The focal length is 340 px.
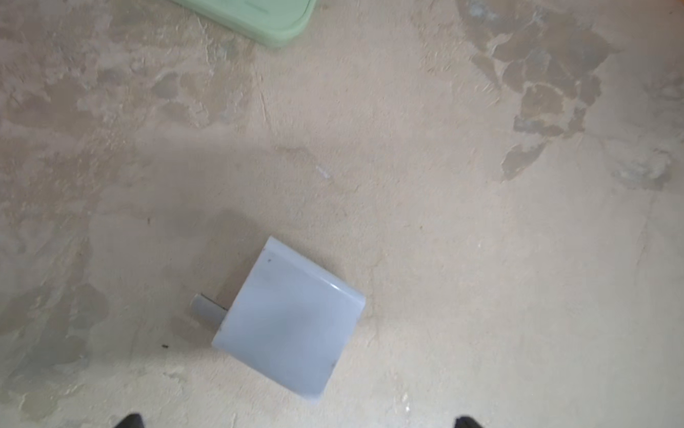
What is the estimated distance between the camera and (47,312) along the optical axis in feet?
0.449

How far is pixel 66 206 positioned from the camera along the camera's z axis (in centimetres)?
14.6

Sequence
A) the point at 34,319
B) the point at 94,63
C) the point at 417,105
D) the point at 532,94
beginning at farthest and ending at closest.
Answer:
1. the point at 532,94
2. the point at 417,105
3. the point at 94,63
4. the point at 34,319

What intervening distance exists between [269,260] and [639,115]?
24.8cm

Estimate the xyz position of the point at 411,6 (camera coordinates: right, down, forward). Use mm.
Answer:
(38, -111, 212)

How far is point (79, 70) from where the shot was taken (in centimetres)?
15.8

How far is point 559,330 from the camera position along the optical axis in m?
0.203

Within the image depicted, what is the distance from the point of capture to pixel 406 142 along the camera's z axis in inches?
7.75

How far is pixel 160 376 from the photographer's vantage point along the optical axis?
0.145m

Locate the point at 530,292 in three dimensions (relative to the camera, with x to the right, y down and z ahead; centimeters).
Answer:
(10.3, 4.2, 20.2)

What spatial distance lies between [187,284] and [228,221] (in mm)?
34

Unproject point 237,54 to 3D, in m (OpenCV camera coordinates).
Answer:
(-0.055, -0.077, 0.180)

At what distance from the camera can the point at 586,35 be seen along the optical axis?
24.2 centimetres

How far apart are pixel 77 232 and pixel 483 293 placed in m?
0.206

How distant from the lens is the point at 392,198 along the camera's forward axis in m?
0.189

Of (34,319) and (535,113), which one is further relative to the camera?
(535,113)

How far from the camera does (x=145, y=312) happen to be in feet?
0.485

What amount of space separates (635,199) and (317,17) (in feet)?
0.703

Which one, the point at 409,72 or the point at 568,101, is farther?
the point at 568,101

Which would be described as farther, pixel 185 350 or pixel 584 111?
pixel 584 111

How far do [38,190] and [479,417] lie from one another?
23.9cm

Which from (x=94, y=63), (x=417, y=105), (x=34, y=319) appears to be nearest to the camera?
(x=34, y=319)

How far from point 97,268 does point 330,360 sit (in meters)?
0.112
